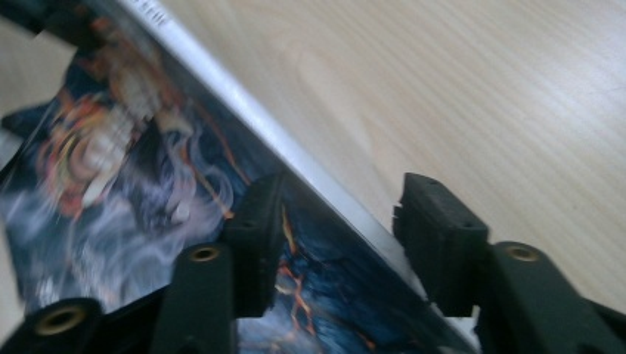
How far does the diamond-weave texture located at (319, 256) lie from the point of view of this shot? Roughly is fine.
Not found
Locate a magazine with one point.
(133, 170)
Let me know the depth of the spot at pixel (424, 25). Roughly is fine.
Approx. 236 millimeters
